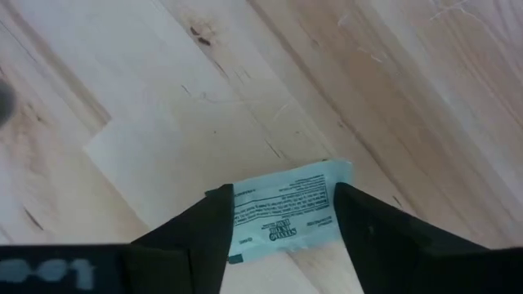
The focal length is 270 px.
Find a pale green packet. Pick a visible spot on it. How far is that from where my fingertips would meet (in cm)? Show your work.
Where the fingertips would meet: at (288, 196), depth ~ 11.0 cm
Pale green packet: at (286, 221), depth ~ 11.2 cm
Forward = object depth - fingertip depth = 11.2 - 11.0 = 0.2 cm
Right of the fingertips ~ 0.0 cm
Down from the fingertips ~ 1.1 cm
Total distance = sqrt(forward**2 + right**2 + down**2) = sqrt(0.2**2 + 0.0**2 + 1.1**2) = 1.1 cm
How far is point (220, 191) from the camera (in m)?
0.096
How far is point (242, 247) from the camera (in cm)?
11.5
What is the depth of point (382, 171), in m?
0.108
